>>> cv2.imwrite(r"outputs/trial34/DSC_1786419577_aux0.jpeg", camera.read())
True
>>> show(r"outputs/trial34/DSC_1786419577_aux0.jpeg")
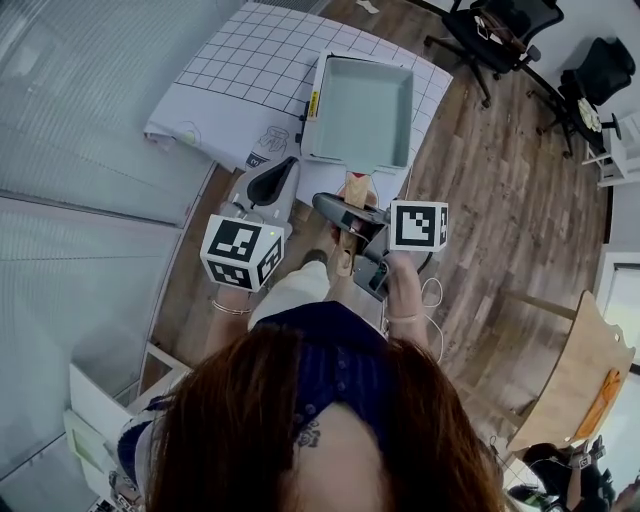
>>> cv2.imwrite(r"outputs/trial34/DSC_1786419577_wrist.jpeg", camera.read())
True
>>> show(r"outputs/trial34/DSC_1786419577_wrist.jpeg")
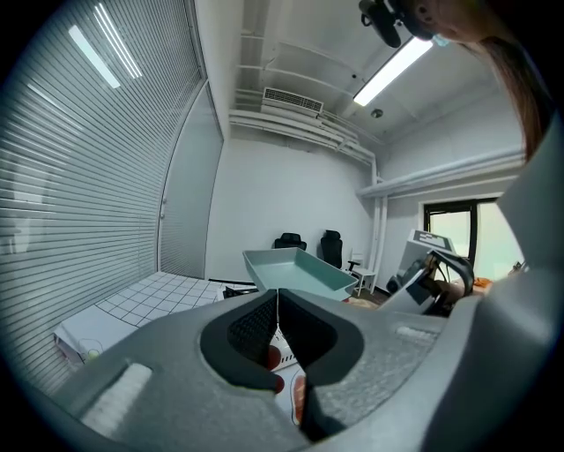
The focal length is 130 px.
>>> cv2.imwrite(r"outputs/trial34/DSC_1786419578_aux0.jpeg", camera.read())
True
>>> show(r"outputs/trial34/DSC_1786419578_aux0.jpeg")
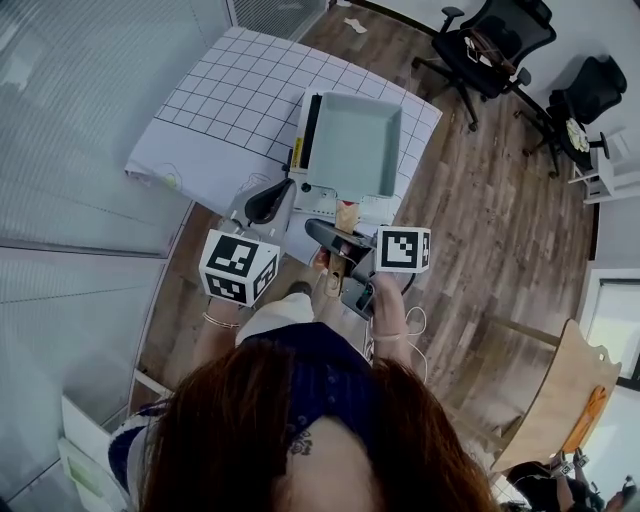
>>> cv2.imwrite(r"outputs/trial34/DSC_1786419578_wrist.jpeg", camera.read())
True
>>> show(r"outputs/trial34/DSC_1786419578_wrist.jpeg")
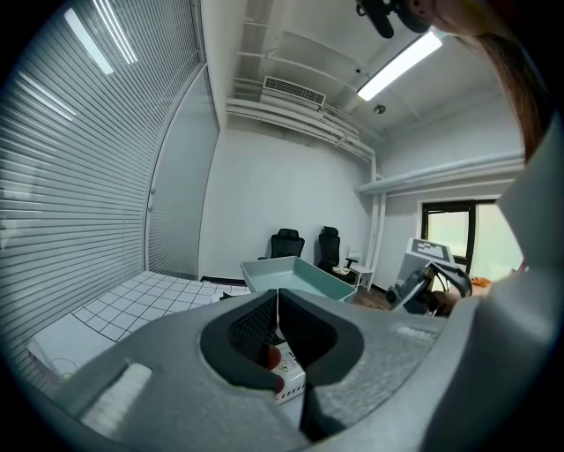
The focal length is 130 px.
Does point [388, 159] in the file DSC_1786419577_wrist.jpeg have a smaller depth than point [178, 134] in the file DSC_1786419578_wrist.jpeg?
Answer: No.
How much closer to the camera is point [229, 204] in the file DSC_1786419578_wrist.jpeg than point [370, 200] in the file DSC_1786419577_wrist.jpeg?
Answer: 2.4 feet.
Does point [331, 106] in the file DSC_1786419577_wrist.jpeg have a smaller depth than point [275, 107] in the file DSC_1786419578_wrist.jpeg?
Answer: No.
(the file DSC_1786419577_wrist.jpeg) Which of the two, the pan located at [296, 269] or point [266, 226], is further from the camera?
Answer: Point [266, 226].
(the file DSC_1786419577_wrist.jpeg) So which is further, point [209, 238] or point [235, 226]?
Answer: Point [235, 226].
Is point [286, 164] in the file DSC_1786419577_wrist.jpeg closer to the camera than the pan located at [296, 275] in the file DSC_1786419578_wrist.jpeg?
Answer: No.
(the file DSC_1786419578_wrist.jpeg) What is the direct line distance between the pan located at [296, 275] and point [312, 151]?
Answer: 8.3 feet.
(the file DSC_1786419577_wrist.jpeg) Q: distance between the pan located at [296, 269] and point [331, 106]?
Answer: 9.6 feet.
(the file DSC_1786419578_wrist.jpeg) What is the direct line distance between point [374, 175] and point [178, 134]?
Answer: 9.5 feet.
